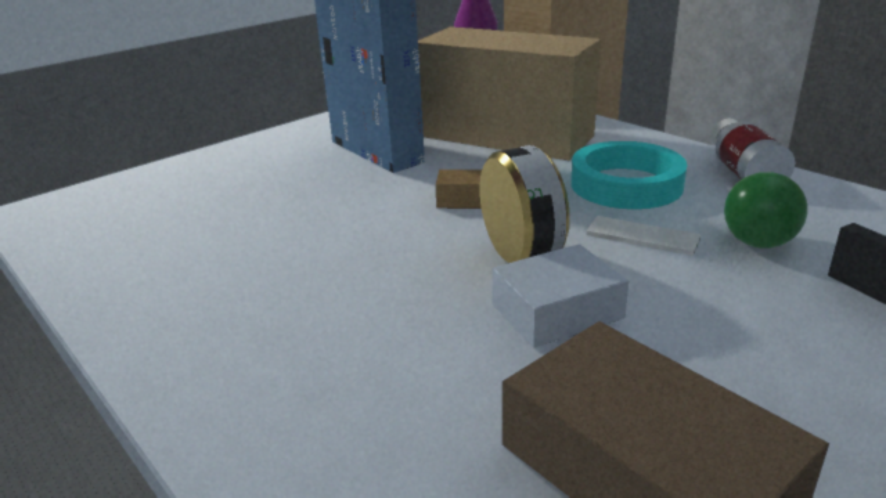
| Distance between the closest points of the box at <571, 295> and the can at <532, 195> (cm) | 0.6 cm |
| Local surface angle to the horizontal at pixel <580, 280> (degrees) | 0 degrees |
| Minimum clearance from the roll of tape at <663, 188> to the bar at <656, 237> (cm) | 2.7 cm |
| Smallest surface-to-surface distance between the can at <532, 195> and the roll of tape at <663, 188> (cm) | 8.3 cm |
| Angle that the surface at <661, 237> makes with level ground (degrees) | 1 degree |
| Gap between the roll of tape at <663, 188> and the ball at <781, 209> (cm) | 5.9 cm |
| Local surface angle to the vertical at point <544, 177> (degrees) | 51 degrees |
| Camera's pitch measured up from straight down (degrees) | 61 degrees |
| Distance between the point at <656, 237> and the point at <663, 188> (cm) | 6.6 cm |
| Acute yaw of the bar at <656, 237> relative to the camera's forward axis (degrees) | 61 degrees |
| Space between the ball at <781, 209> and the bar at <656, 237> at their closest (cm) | 2.0 cm |
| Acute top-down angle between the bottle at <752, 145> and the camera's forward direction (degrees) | 3 degrees |
